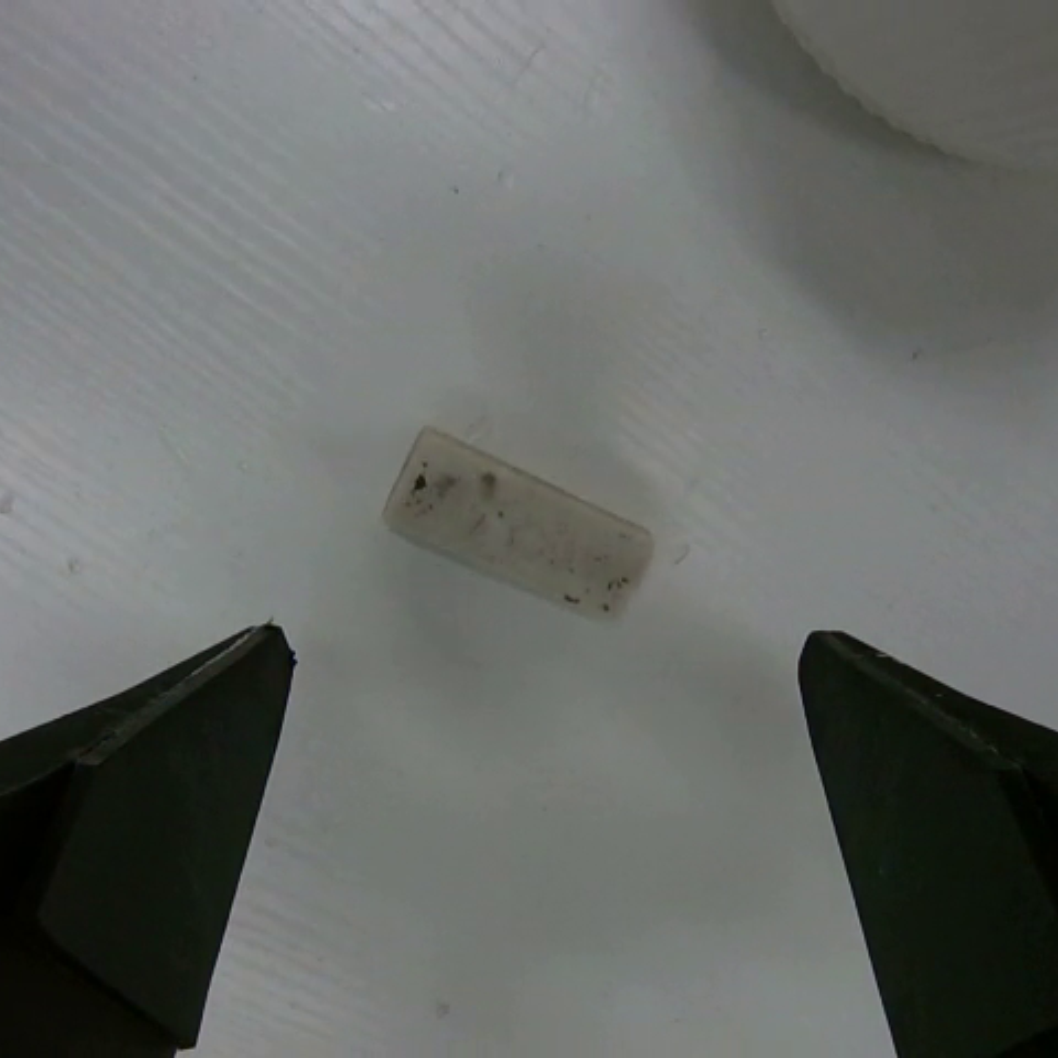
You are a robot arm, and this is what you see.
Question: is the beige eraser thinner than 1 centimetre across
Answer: No

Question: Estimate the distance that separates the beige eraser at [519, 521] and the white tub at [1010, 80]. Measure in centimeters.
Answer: ~11.0 centimetres

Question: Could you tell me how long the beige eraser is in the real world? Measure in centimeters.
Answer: ~5.7 centimetres

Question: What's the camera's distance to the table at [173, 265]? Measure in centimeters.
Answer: ~16.2 centimetres

